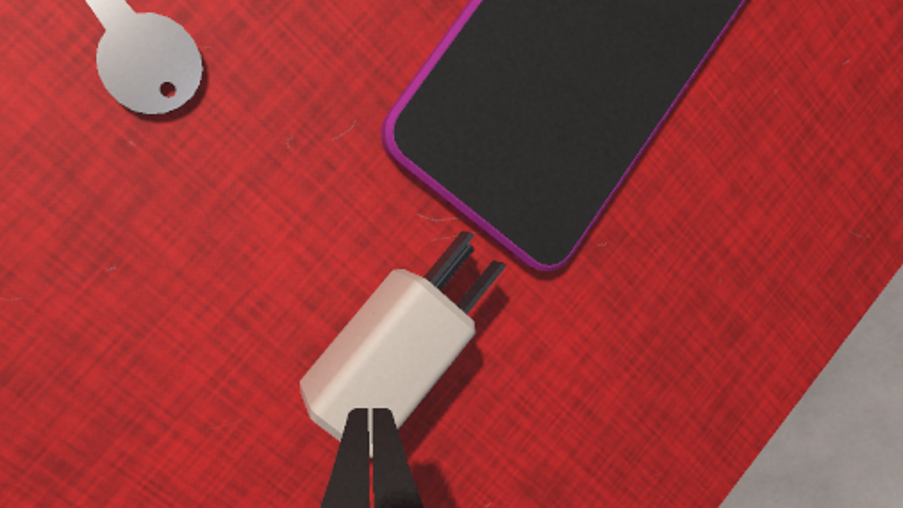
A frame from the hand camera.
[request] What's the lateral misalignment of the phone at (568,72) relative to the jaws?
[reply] right by 6.0 cm
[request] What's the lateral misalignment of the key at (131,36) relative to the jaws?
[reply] left by 5.8 cm
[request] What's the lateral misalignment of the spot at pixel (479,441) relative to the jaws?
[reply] right by 3.4 cm
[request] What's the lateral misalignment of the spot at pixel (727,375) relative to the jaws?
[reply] right by 12.6 cm
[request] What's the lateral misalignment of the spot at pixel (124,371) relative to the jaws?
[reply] left by 6.6 cm
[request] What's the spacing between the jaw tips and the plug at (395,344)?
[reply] 3.3 cm
